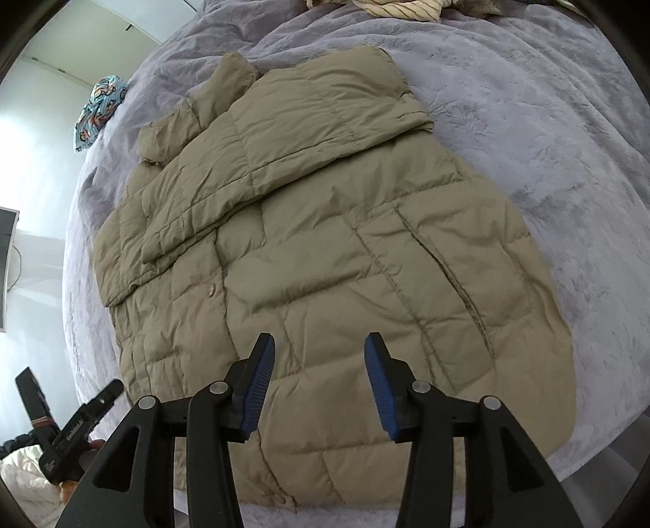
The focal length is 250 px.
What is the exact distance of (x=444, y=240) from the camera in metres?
0.174

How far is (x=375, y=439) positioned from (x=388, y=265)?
136 millimetres

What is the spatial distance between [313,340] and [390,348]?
5.9 centimetres

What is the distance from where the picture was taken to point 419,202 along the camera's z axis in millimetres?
184

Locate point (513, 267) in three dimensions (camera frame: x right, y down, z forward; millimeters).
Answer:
(152, -11, 154)

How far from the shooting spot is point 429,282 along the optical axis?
0.173 metres

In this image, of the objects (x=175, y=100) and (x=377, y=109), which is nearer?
(x=377, y=109)

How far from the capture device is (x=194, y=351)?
0.753 feet

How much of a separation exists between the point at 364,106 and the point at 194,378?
0.333 metres

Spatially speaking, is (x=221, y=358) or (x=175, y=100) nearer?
(x=221, y=358)

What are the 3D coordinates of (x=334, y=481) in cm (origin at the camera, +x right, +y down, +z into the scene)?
(1.4, 17.1, 16.4)

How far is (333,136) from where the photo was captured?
0.204 metres

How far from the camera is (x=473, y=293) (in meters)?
0.161

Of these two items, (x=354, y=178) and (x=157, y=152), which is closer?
(x=354, y=178)

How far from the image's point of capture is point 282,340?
0.202 meters

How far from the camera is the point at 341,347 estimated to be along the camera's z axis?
0.185m

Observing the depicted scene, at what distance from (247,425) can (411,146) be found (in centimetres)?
23.4
